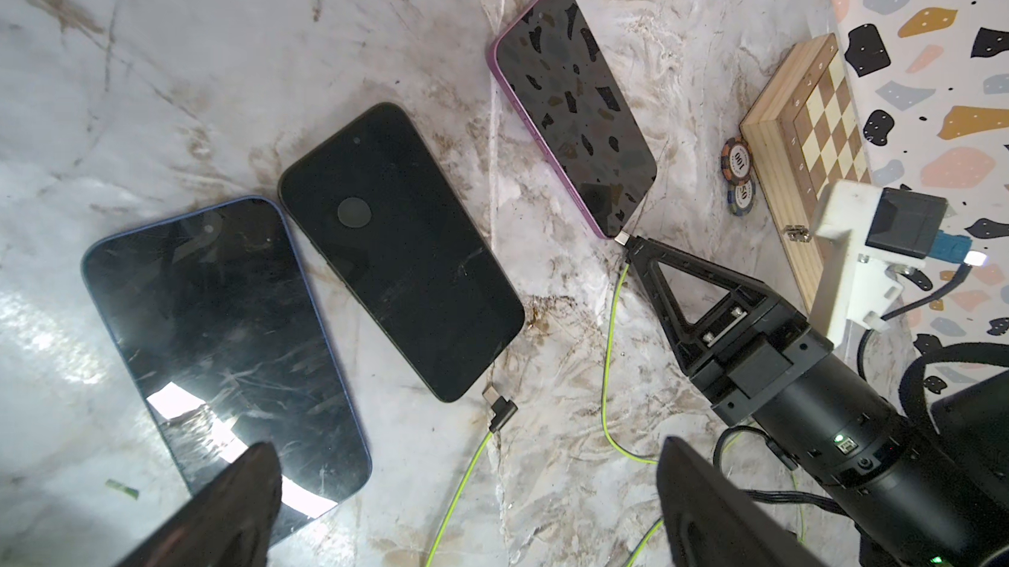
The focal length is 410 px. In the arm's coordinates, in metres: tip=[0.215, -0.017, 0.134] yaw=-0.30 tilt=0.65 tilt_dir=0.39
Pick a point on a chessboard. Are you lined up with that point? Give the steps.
Chessboard: at (799, 124)
Going straight down, the gripper lands at: (343, 323)
Error right in the picture ≈ 0.373 m
Error up in the picture ≈ 0.114 m
Picture right, in the arm's axes = (cos(yaw), sin(yaw)) = (cos(-0.30), sin(-0.30)) = (0.955, -0.296)
Picture up, in the arm's axes = (-sin(yaw), cos(yaw)) = (0.296, 0.955)
Move = error right × picture right + error up × picture up = 0.373 × (0.955, -0.296) + 0.114 × (0.296, 0.955) = (0.390, -0.002) m
Goal = tip + move = (0.215, -0.017) + (0.390, -0.002) = (0.605, -0.019) m
Distance to move = √(0.390² + (-0.002)²) = 0.390 m
Lined up (within 0.02 m)? 0.390 ≥ 0.02, so no
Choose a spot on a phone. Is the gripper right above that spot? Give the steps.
Phone: at (546, 59)
Going straight down, the gripper lands at: (343, 323)
Error right in the picture ≈ 0.117 m
Error up in the picture ≈ 0.133 m
Picture right, in the arm's axes = (cos(yaw), sin(yaw)) = (cos(-0.30), sin(-0.30)) = (0.955, -0.296)
Picture up, in the arm's axes = (-sin(yaw), cos(yaw)) = (0.296, 0.955)
Move = error right × picture right + error up × picture up = 0.117 × (0.955, -0.296) + 0.133 × (0.296, 0.955) = (0.151, 0.092) m
Goal = tip + move = (0.215, -0.017) + (0.151, 0.092) = (0.366, 0.075) m
Distance to move = √(0.151² + 0.092²) = 0.177 m
Lined up (within 0.02 m)? 0.177 ≥ 0.02, so no
